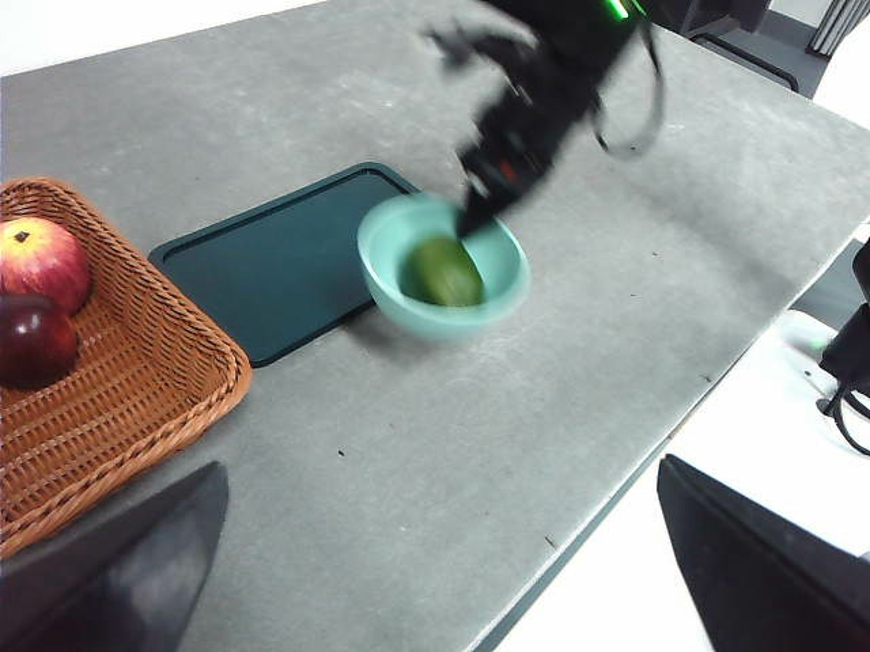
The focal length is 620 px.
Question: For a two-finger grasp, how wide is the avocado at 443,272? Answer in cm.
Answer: ~6.5 cm

